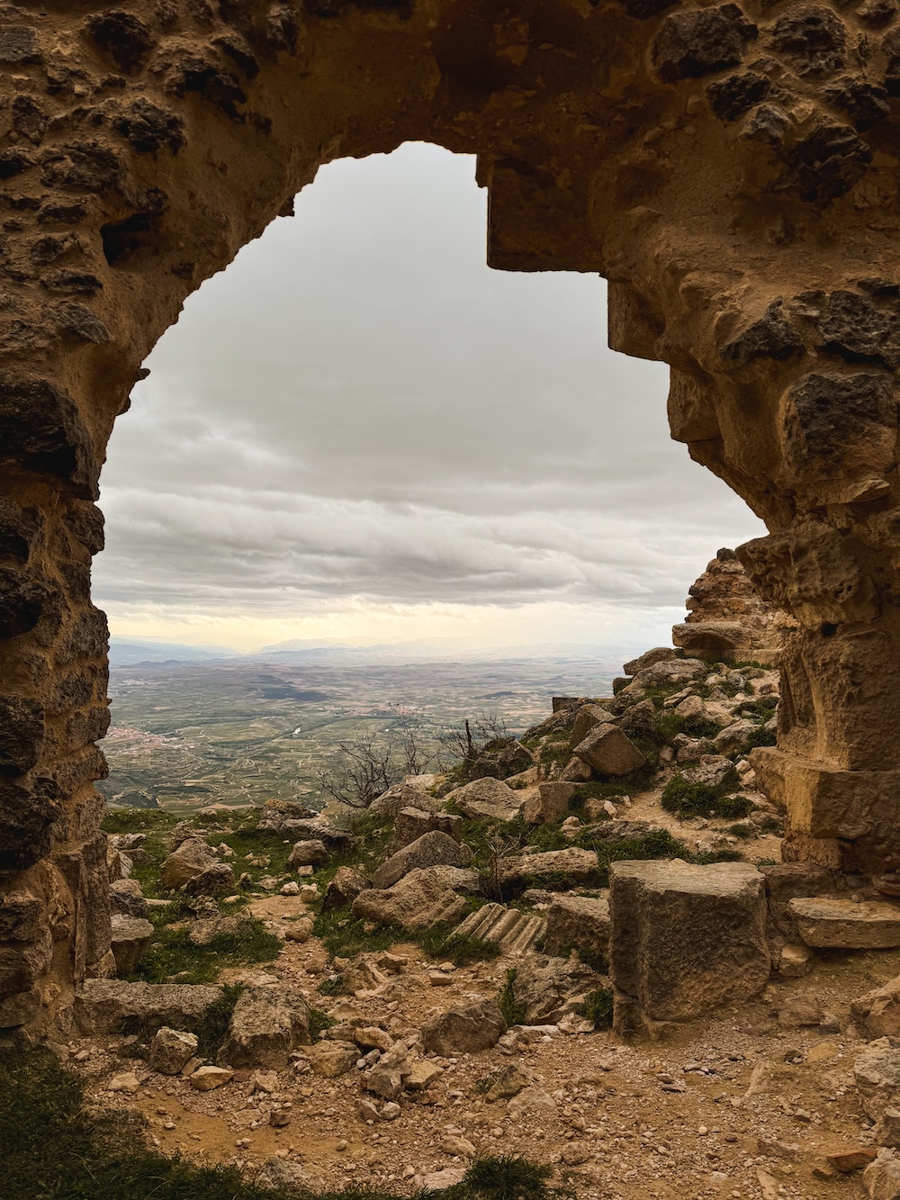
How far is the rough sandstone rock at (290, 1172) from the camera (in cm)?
258.4
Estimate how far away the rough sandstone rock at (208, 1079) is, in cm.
321.9
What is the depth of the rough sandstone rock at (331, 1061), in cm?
350.2
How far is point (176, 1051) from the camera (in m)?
3.291
